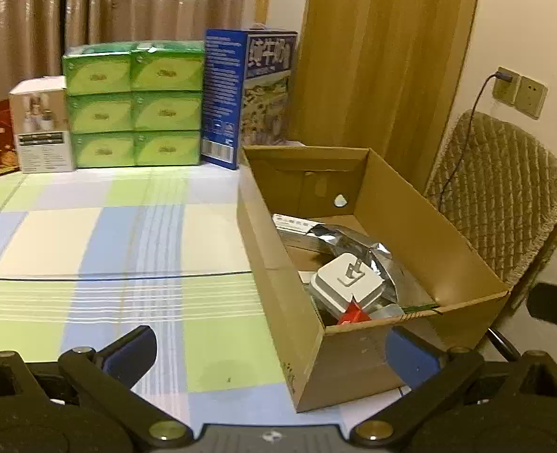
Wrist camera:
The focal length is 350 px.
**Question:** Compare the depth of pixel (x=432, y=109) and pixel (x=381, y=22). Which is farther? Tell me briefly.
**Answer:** I'd go with pixel (x=432, y=109).

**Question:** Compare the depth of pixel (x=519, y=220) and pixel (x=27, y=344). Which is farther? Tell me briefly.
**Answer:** I'd go with pixel (x=519, y=220).

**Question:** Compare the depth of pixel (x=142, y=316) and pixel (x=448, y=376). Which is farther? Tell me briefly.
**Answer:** I'd go with pixel (x=142, y=316).

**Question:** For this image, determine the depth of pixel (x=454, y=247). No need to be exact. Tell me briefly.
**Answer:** Somewhere near 15 inches.

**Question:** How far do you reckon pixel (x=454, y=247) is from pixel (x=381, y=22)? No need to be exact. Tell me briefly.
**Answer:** That's roughly 26 inches.

